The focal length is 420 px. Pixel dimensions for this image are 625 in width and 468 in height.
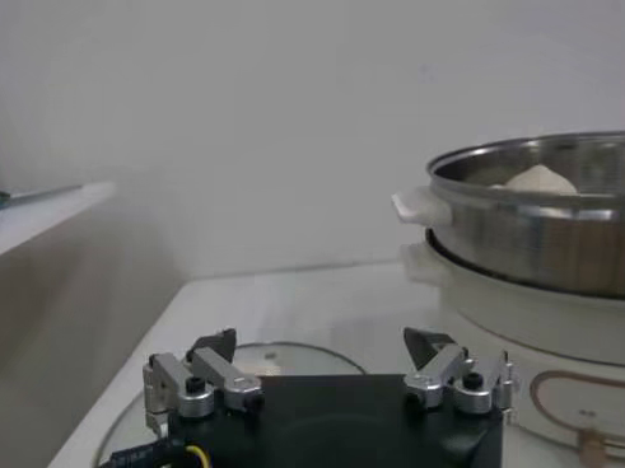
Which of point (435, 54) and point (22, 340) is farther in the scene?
point (22, 340)

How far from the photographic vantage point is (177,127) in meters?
0.69

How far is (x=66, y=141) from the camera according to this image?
703mm

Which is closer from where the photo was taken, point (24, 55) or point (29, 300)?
point (24, 55)

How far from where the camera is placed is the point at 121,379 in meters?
0.51

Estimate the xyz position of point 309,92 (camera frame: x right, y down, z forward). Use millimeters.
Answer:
(-5, -226, 670)

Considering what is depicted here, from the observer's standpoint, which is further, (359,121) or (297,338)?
(359,121)

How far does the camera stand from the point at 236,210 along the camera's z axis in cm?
73.5

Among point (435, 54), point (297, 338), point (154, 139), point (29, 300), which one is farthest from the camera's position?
point (29, 300)

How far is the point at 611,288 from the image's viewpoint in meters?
0.28

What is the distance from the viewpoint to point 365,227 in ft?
2.43

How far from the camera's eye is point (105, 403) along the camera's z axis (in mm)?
468

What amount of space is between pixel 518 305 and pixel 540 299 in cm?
1.9

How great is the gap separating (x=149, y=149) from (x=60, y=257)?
28.1 centimetres

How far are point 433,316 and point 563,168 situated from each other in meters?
0.24

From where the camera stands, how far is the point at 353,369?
18.68 inches

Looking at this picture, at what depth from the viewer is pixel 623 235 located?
0.27 meters

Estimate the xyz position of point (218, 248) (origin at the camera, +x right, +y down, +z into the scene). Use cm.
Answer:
(-17.3, 2.7, 75.9)

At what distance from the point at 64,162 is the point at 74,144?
0.04m

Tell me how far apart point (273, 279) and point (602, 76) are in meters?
0.61

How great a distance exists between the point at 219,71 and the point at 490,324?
54.4cm

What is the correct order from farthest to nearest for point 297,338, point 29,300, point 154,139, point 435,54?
point 29,300, point 154,139, point 435,54, point 297,338

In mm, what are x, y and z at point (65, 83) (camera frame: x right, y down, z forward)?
(-408, -248, 673)
